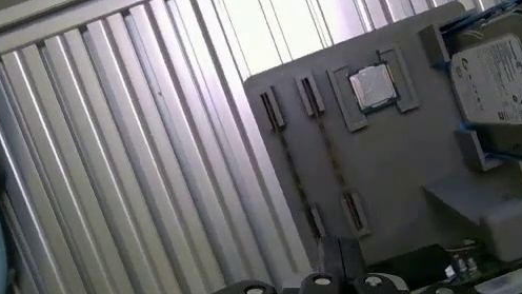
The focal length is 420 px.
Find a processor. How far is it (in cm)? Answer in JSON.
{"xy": [370, 86], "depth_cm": 35.1}
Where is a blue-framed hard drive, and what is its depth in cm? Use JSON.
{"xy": [509, 91], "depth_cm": 27.3}
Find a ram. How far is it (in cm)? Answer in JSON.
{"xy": [329, 151], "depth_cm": 36.3}
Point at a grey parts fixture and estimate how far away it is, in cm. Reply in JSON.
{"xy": [414, 171], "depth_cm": 36.7}
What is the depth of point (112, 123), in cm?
36.5
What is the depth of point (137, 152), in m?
0.37
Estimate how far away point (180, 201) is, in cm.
37.0
